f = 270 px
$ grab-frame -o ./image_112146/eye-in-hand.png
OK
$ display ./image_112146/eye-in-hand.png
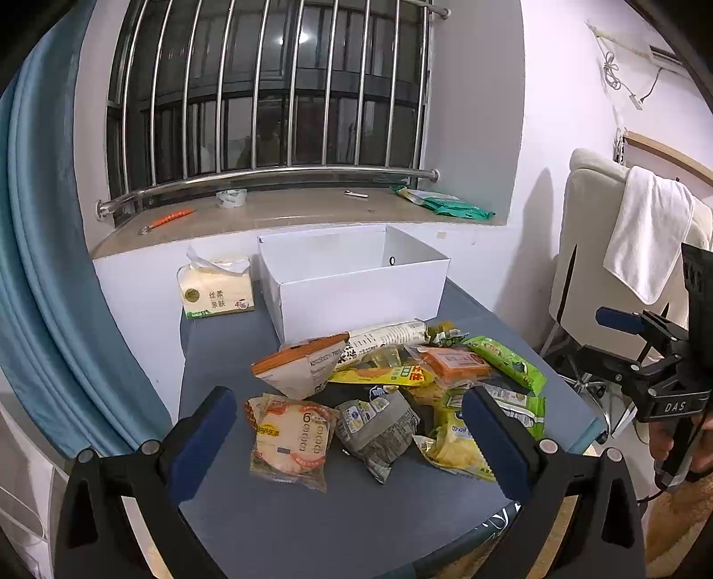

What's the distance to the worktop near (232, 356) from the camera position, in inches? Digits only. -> 14.9
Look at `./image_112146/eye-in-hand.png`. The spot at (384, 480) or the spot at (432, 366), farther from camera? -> spot at (432, 366)
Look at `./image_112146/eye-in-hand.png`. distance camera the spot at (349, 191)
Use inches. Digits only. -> 36.1
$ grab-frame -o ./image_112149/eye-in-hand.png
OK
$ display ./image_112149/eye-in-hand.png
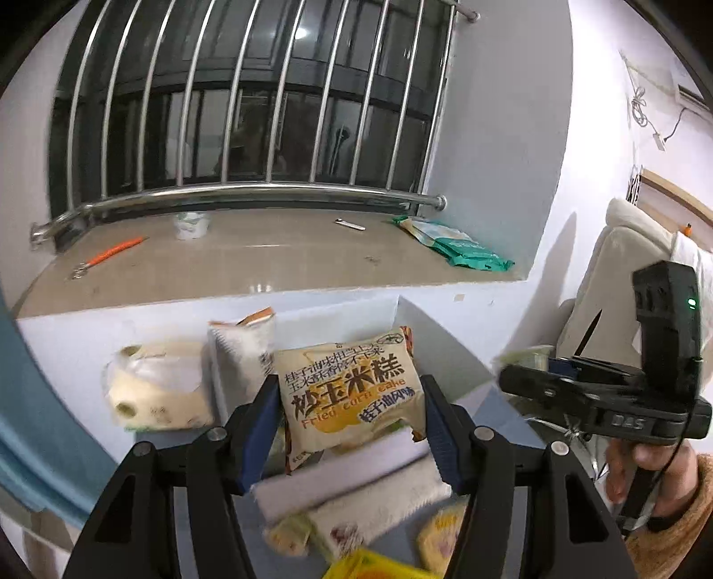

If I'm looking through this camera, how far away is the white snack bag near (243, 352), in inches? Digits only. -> 10.9
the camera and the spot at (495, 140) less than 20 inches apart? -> No.
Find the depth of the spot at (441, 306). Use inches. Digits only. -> 21.3
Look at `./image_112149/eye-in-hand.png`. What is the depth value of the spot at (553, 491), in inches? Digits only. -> 1.8
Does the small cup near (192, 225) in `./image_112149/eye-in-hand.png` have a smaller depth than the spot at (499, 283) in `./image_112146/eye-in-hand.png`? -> Yes.
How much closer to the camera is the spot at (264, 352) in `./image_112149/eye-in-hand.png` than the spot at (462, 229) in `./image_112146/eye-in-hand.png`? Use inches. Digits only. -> 16.5
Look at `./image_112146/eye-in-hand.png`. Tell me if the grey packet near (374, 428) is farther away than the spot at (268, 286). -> No.
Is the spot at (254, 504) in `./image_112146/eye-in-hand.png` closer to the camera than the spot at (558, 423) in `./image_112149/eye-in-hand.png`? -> Yes.
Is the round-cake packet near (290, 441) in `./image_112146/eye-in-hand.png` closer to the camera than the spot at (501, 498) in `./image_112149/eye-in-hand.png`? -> No.
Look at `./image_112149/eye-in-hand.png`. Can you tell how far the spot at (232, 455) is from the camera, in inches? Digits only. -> 2.7
